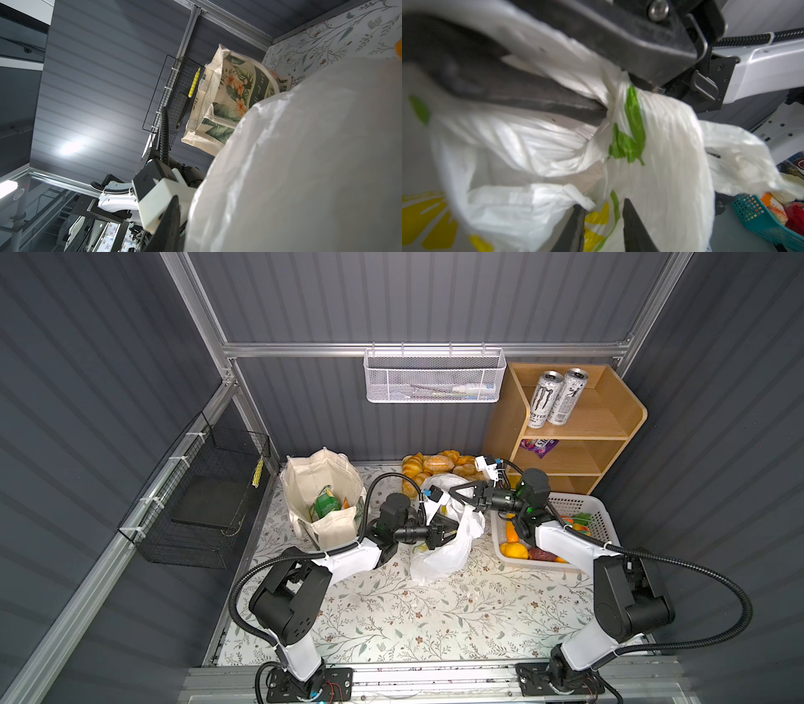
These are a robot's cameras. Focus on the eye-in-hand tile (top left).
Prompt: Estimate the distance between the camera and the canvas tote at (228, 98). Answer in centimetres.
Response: 32

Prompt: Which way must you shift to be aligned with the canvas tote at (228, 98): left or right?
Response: right

